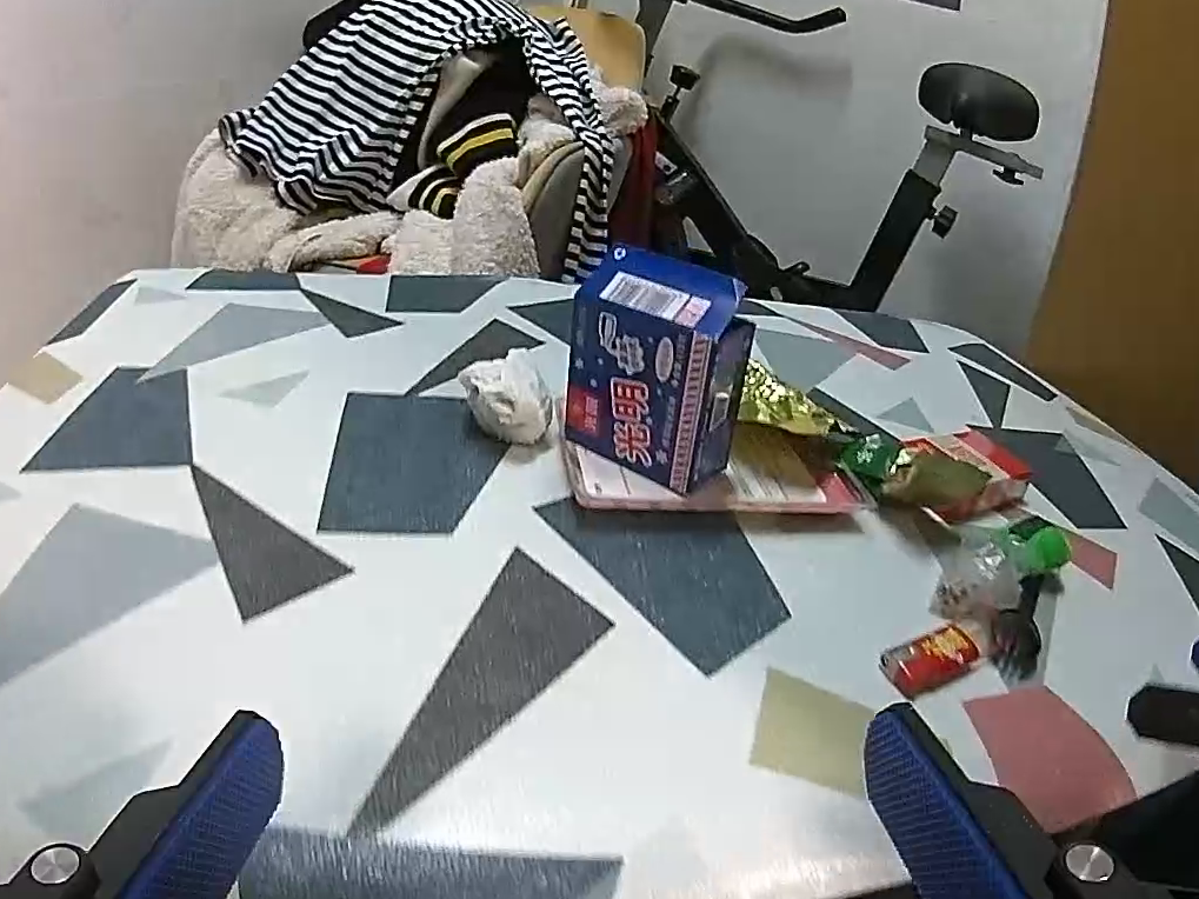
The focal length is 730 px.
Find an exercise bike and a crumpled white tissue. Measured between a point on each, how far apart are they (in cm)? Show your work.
Exercise bike: pixel (897, 237), depth: about 103.6 cm
Crumpled white tissue: pixel (508, 395), depth: about 37.7 cm
Difference in the image plane: about 68.2 cm
Depth difference = 103.6 - 37.7 = 65.9 cm
Distance = sqrt(difference in the image plane^2 + depth difference^2) = sqrt(68.2^2 + 65.9^2) = 94.8 cm
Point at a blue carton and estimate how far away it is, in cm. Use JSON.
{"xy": [652, 371], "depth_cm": 33.4}
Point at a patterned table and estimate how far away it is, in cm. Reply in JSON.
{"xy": [362, 616], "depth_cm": 28.0}
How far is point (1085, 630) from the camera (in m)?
0.309
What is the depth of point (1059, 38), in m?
0.891
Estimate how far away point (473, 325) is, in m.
0.556
